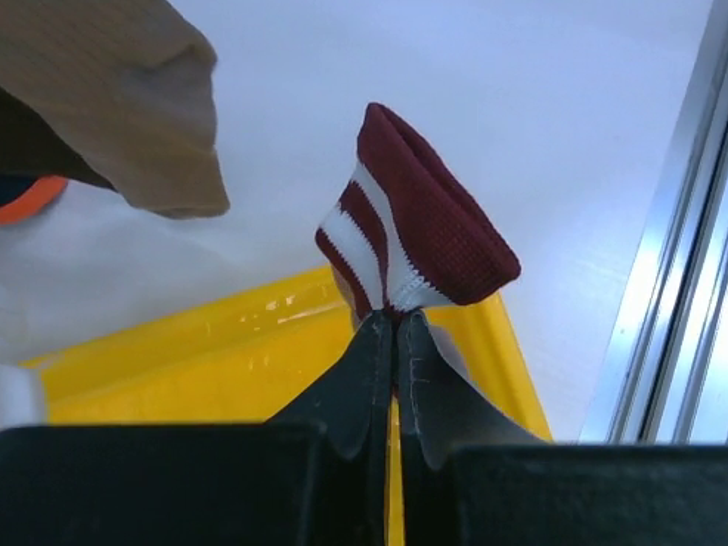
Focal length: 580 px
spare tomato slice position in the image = not visible
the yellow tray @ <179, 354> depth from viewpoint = 38 cm
